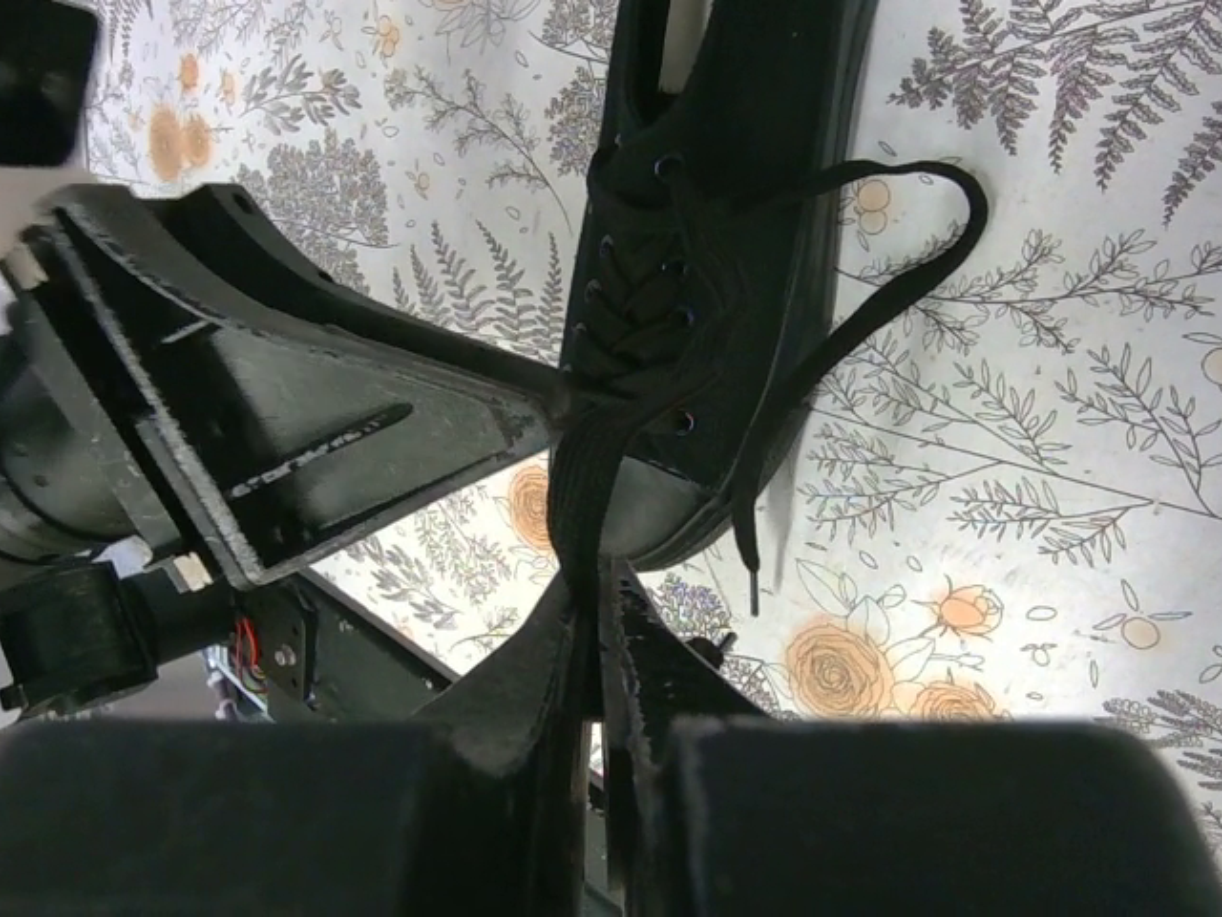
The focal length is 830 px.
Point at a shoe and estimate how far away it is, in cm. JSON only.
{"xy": [697, 348], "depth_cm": 25.2}
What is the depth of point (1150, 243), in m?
0.214
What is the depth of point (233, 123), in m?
0.466
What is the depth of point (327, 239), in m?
0.433
